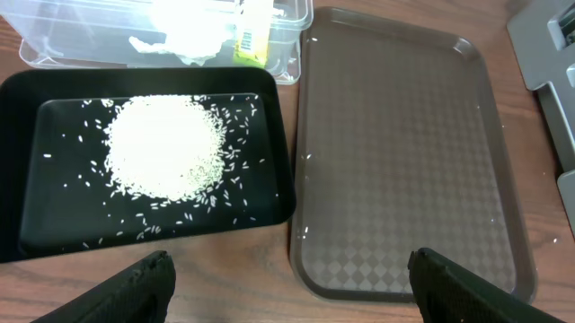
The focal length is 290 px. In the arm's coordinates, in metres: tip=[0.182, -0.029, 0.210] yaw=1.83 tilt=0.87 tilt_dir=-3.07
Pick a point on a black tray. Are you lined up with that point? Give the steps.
Black tray: at (57, 222)
Going straight down, the gripper lands at: (242, 277)
Error right in the picture ~ -0.180 m
Error up in the picture ~ 0.047 m
Picture right, in the arm's axes = (cos(yaw), sin(yaw)) = (cos(1.83), sin(1.83)) = (-0.256, 0.967)
Picture up, in the arm's axes = (-sin(yaw), cos(yaw)) = (-0.967, -0.256)
Move = error right * picture right + error up * picture up = -0.180 * (-0.256, 0.967) + 0.047 * (-0.967, -0.256) = (0.001, -0.186) m
Goal = tip + move = (0.182, -0.029) + (0.001, -0.186) = (0.183, -0.215) m
Distance to move = sqrt(0.001**2 + (-0.186)**2) = 0.186 m
Lined up (within 0.02 m)? 0.186 >= 0.02, so no
